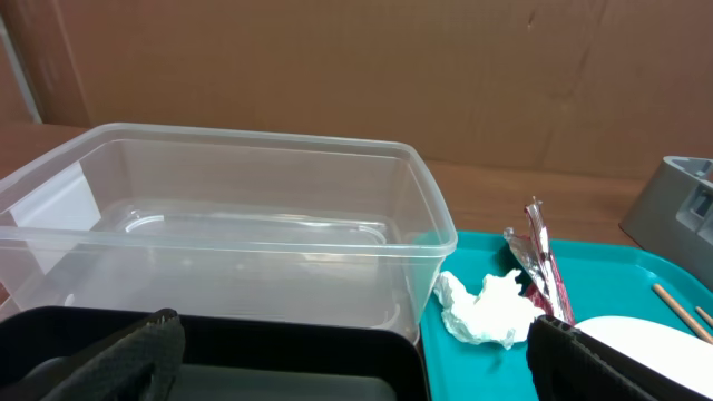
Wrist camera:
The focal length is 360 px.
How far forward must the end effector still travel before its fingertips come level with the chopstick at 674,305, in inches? 7.9 in
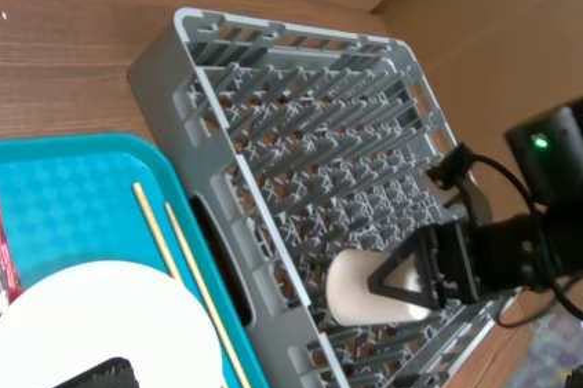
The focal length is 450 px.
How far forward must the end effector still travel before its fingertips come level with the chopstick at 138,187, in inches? 13.7 in
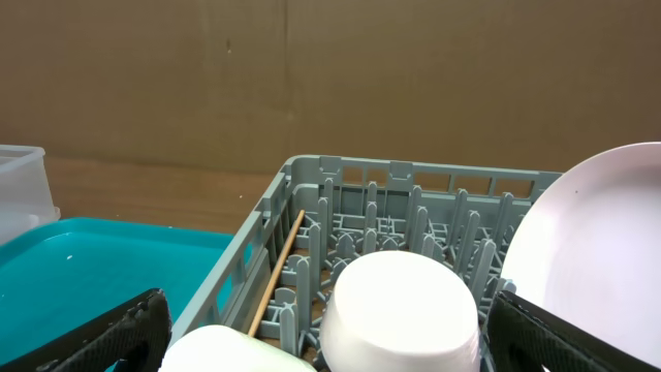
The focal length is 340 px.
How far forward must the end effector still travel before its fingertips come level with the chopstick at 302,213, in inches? 12.8 in
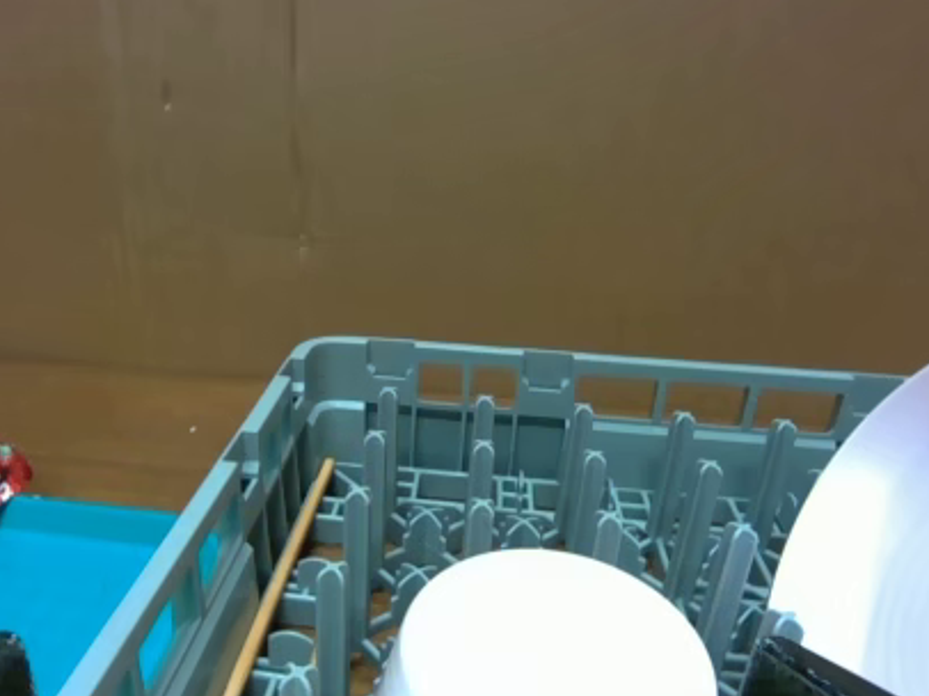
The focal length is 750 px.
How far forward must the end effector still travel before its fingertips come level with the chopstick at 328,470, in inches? 12.7 in
